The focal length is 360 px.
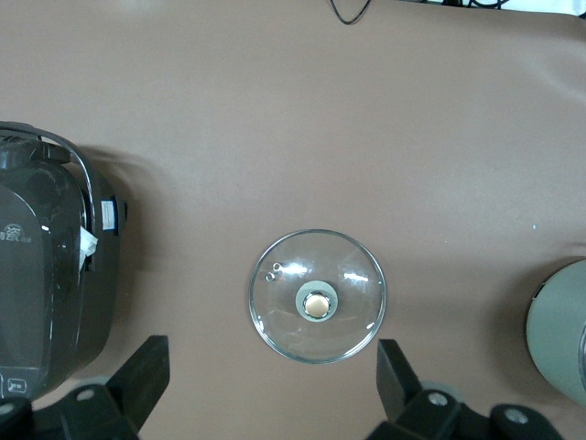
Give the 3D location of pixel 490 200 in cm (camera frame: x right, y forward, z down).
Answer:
(33.9, 61.5, -4.1)

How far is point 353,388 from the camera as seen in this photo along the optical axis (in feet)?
2.07

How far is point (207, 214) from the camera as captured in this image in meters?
0.63

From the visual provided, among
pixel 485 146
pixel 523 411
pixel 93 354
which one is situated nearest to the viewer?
pixel 523 411

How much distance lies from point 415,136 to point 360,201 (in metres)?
0.15

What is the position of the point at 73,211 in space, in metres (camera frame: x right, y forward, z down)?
(-0.305, 0.483, -0.017)

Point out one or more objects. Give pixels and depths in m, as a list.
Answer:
- lid (352, 316): 0.621 m

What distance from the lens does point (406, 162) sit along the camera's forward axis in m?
0.62

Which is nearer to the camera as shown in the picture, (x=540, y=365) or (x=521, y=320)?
(x=540, y=365)

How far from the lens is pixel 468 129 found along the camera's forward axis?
61.2cm

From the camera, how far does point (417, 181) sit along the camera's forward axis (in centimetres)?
61.7

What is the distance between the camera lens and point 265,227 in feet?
2.05

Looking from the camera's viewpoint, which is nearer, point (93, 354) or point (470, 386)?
point (93, 354)

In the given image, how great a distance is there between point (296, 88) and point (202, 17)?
0.20 metres

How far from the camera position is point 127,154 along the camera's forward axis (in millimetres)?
625

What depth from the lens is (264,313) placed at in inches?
24.66

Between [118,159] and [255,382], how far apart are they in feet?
1.53

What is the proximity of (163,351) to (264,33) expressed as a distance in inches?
23.81
